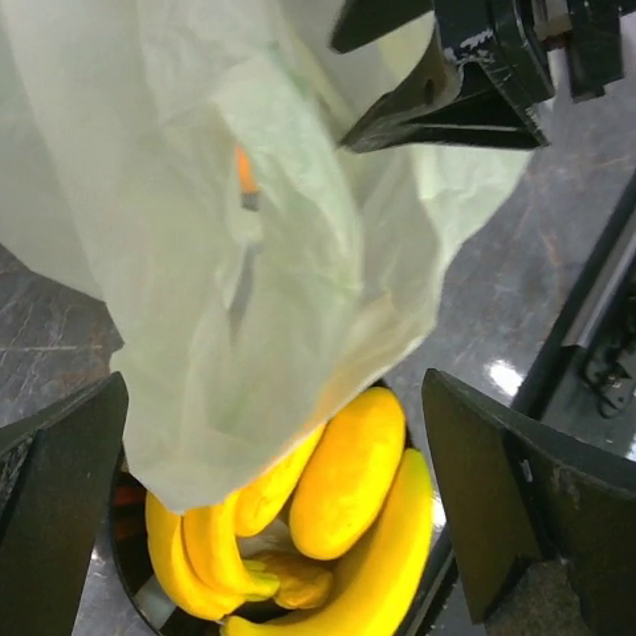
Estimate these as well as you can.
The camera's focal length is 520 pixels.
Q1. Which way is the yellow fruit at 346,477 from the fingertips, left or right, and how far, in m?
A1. Roughly 0.044 meters right for the yellow fruit at 346,477.

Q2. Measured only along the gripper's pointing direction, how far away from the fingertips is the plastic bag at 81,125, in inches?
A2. The plastic bag at 81,125 is 4.2 inches ahead.

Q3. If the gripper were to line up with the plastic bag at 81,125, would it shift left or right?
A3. Looks like left.

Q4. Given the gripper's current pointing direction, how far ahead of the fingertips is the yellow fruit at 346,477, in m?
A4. 0.050 meters forward.

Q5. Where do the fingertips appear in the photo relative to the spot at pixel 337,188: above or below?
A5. The fingertips appear below the spot at pixel 337,188 in the photo.

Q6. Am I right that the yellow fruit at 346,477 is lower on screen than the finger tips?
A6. Yes.

